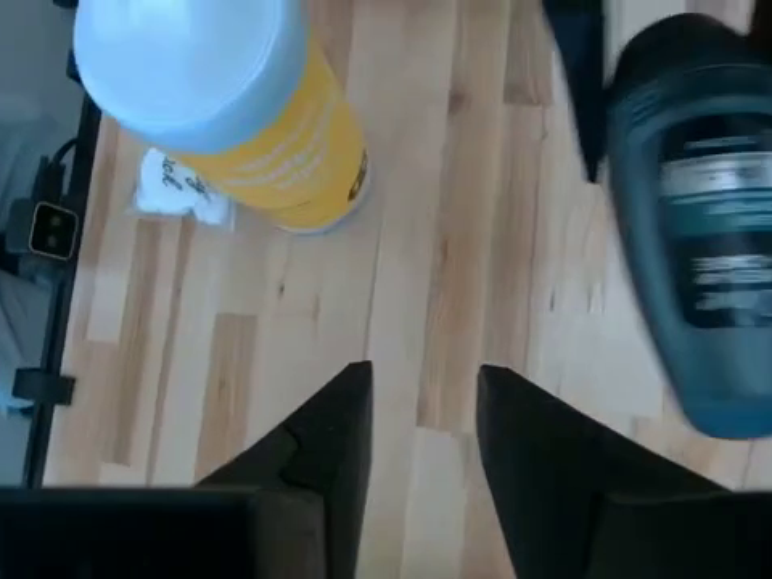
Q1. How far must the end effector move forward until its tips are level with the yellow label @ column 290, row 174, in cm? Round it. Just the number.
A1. 21

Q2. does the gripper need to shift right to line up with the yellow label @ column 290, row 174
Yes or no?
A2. no

